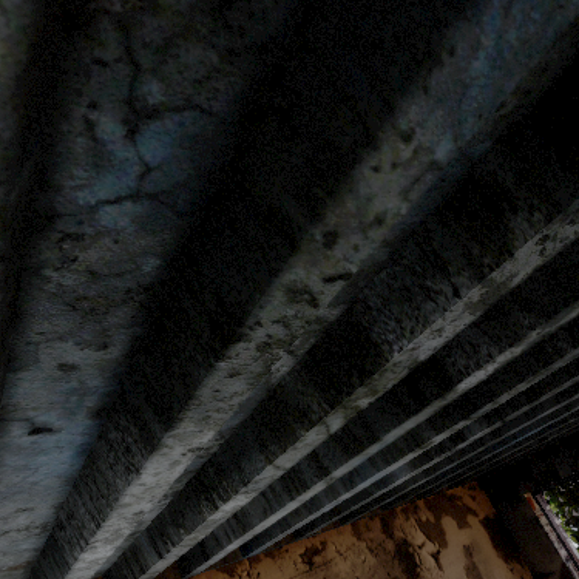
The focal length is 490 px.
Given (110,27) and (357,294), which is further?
(357,294)

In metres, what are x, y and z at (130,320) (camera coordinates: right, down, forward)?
(-0.33, 0.06, 0.99)

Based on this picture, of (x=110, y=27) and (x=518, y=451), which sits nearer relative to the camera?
(x=110, y=27)

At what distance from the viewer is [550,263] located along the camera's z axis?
1438mm

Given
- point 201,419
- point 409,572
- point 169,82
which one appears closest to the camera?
point 169,82

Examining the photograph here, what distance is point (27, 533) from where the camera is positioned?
6.10 ft

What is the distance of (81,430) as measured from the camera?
1302 mm

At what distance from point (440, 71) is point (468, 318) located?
776 millimetres

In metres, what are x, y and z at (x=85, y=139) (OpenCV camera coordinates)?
(-0.27, -0.19, 0.64)

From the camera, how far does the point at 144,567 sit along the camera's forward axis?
2.66m

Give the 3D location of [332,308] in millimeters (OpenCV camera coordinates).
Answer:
(108, 50, 1277)

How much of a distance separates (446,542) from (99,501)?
4585 millimetres

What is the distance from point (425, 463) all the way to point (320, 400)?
1946mm

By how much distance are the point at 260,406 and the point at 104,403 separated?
1.86 feet

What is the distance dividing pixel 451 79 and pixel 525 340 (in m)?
1.20

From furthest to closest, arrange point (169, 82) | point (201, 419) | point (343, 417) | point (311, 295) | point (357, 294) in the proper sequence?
point (343, 417) > point (357, 294) > point (201, 419) > point (311, 295) > point (169, 82)

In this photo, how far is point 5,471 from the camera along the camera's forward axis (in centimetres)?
134

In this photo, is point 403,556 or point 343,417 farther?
point 403,556

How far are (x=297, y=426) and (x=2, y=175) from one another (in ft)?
4.13

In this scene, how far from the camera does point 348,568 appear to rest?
4303mm

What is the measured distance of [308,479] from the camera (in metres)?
2.32

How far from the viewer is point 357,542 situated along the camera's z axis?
4.52m

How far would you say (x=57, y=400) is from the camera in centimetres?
113
